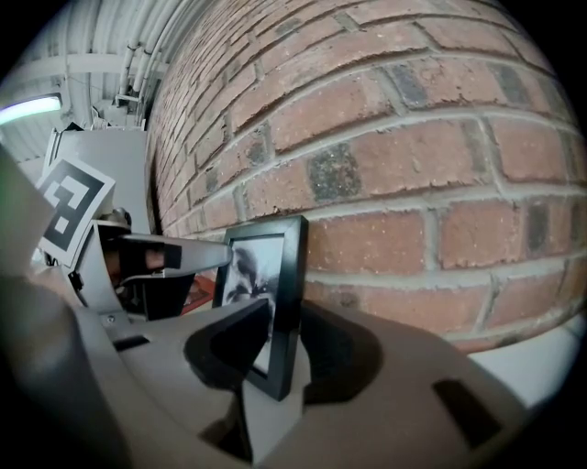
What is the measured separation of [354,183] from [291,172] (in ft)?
0.185

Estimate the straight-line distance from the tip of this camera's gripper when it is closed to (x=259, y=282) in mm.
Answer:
27

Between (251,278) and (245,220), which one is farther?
(245,220)

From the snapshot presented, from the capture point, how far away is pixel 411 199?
72mm

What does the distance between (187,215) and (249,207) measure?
242 mm

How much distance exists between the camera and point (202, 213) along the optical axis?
9.49 inches

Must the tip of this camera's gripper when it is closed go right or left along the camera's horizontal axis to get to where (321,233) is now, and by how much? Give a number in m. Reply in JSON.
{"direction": "right", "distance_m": 0.036}

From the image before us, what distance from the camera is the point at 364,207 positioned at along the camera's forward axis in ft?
0.301

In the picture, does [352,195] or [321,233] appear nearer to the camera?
[352,195]

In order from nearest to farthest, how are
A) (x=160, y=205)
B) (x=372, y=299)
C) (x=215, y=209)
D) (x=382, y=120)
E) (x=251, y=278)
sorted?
(x=382, y=120) < (x=372, y=299) < (x=251, y=278) < (x=215, y=209) < (x=160, y=205)

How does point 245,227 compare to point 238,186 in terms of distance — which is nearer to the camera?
point 245,227

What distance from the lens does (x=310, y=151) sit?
0.105m

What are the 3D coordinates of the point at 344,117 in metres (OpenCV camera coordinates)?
(0.044, -0.089, 0.083)

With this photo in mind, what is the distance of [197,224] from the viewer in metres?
0.264

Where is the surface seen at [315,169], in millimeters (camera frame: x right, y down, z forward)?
(23, -53, 107)

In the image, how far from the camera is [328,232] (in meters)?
0.111

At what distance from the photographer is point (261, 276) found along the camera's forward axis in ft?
0.404

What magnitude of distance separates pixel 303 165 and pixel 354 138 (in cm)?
4.6

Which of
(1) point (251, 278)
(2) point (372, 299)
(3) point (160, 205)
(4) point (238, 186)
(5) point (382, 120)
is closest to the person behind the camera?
(5) point (382, 120)

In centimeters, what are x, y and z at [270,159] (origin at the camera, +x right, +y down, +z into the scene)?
(-1.7, -7.5, 13.0)

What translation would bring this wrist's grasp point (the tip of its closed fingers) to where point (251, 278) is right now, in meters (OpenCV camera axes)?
(-0.027, -0.010, 0.022)

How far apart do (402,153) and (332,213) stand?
6.7 centimetres

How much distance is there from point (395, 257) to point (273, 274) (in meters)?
0.098

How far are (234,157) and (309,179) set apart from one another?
113mm

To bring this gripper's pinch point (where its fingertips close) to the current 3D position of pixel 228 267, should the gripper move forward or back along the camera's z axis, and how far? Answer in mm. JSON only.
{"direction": "forward", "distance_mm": 36}

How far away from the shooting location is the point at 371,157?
81 mm

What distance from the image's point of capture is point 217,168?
18.5cm
